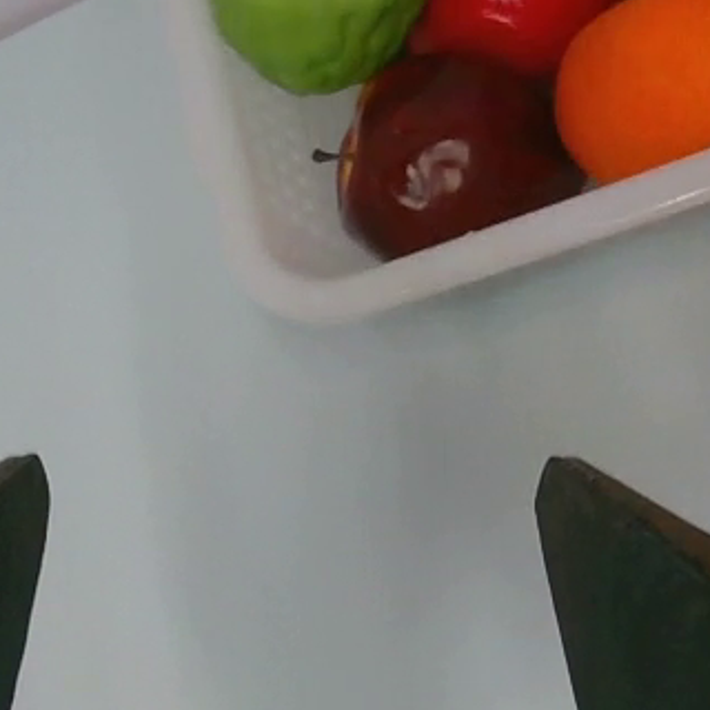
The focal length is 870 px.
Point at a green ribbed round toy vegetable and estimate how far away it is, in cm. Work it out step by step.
Location: (313, 14)
Edge pixels: (216, 19), (413, 19)
Size in the image = 413 − 216 = 197 px
Real size ≈ 6.5 cm
Depth = focal length × real size / size in the image = 870 × 6.5 / 197 = 28.7 cm
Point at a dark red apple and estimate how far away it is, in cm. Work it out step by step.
Location: (451, 151)
Edge pixels: (338, 182), (551, 104)
Size in the image = √((551 − 338)² + (182 − 104)²) = 227 px
Real size ≈ 7.3 cm
Depth = focal length × real size / size in the image = 870 × 7.3 / 227 = 28.0 cm
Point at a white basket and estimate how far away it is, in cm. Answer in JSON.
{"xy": [256, 134], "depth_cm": 28.9}
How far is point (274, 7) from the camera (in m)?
0.267
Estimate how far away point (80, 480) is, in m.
0.401
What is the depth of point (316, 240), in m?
0.289
